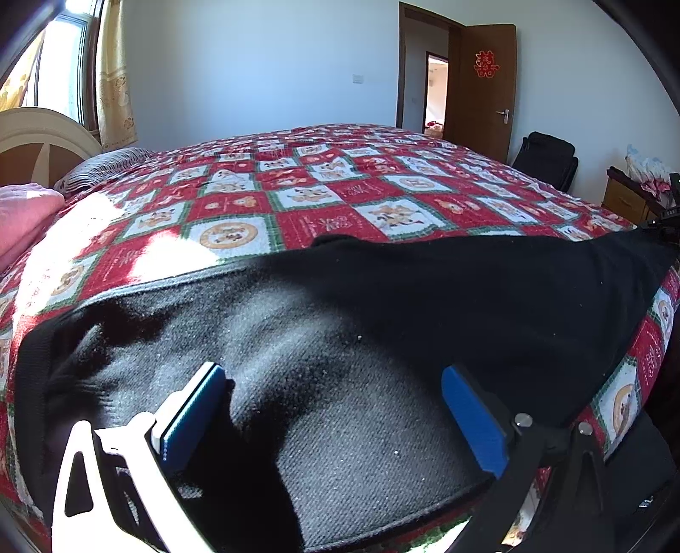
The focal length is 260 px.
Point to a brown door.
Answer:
(486,89)

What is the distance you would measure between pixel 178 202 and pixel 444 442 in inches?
14.82

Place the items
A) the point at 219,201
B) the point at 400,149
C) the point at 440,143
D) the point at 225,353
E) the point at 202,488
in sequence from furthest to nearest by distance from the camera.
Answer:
the point at 440,143 > the point at 400,149 > the point at 219,201 > the point at 225,353 > the point at 202,488

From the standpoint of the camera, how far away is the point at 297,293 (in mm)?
136

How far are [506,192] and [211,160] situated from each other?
2.137 ft

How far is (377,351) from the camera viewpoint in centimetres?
12.0

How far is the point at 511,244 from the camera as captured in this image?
187 millimetres

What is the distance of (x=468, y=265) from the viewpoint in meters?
0.162

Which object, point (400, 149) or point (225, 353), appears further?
point (400, 149)

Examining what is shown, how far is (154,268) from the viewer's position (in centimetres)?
17.2

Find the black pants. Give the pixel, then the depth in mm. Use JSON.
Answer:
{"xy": [383, 323], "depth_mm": 129}

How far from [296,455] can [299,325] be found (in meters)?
0.060

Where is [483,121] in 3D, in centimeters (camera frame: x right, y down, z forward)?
(155.0, -173.1, 192.4)

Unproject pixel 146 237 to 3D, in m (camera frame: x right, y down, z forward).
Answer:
(-0.192, -0.055, 0.217)

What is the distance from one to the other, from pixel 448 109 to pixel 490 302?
10.882ft

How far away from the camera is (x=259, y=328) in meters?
0.123

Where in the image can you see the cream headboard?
(38, 140)

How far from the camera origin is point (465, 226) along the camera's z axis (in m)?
0.241

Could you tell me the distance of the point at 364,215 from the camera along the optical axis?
0.260 m

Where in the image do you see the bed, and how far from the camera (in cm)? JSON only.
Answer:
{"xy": [323, 186], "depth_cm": 34.3}

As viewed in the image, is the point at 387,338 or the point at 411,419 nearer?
the point at 411,419
